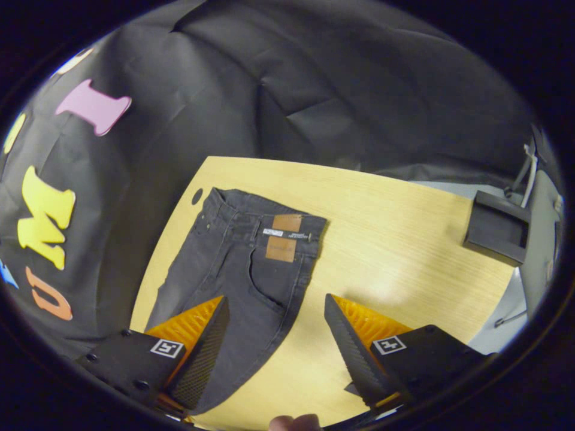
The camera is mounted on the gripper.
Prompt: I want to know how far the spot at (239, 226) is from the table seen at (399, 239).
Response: 213 mm

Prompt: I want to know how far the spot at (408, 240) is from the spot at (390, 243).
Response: 18 mm

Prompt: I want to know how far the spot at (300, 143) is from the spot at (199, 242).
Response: 788 mm

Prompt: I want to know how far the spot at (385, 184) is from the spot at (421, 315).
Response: 158 mm

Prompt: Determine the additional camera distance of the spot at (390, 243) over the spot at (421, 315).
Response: 52 mm

